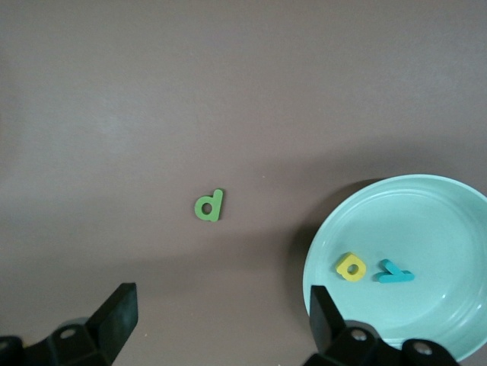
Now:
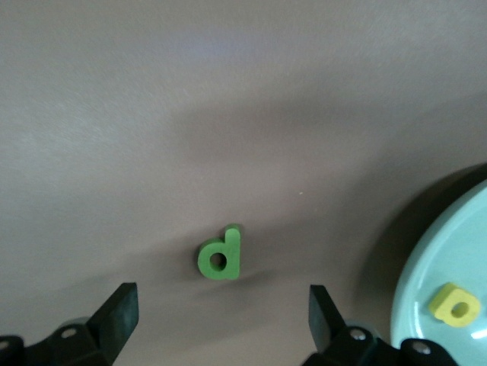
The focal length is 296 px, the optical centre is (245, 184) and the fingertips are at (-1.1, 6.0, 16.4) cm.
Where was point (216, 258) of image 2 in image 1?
[206, 205]
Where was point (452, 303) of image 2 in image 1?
[348, 264]
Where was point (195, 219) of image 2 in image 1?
[197, 180]
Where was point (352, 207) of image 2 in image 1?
[292, 192]
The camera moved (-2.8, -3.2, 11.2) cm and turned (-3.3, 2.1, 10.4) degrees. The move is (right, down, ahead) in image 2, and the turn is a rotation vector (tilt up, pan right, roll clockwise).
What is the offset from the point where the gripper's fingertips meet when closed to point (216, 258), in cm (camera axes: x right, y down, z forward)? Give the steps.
Match in image 1: (206, 205)
Lens distortion: small
Without the rotation = (206, 205) rotated by (3.3, -2.1, -10.4) degrees = (198, 196)
Disparity in y = 196 − 258 = -62 px
Pixels from centre = 196 − 184 = 12 px
Depth = (focal length × move down − pixels from centre × move ahead) ÷ disparity = (296 × (-3.2) − 12 × 11.2) ÷ (-62) = (-947.2 − 134.4) ÷ (-62) = -1081.6 ÷ (-62) = 17.4 cm
Right of the camera = (x − centre x) × depth ÷ focal length = (216 − 245) × 17.4 ÷ 296 = -1.7 cm
Down from the camera = (y − centre y) × depth ÷ focal length = (258 − 184) × 17.4 ÷ 296 = 4.3 cm
From the fingertips = (right, down, depth) − fingertips = (-1.7, 4.3, 17.4) − (-1.1, 6.0, 16.4) = (-0.6, -1.7, 1.0) cm
If I closed now, would that point be between the fingertips? maybe
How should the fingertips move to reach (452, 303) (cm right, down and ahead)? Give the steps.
Match in image 1: (348, 264)
Lens distortion: small
Without the rotation = (348, 264) rotated by (3.3, -2.1, -10.4) degrees = (346, 227)
Disparity in x = 346 − 452 = -106 px
Pixels from centre = 346 − 245 = 101 px
Depth = (focal length × move right − pixels from centre × move ahead) ÷ disparity = (296 × (-2.8) − 101 × 11.2) ÷ (-106) = (-828.8 − 1131.2) ÷ (-106) = -1960 ÷ (-106) = 18.5 cm
Right of the camera ≈ 13.1 cm
Down from the camera ≈ 7.5 cm
From the fingertips = (right, down, depth) − fingertips = (13.1, 7.5, 18.5) − (-1.1, 6.0, 16.4) = (14.2, 1.5, 2.1) cm
If I closed now, would that point be between the fingertips? no
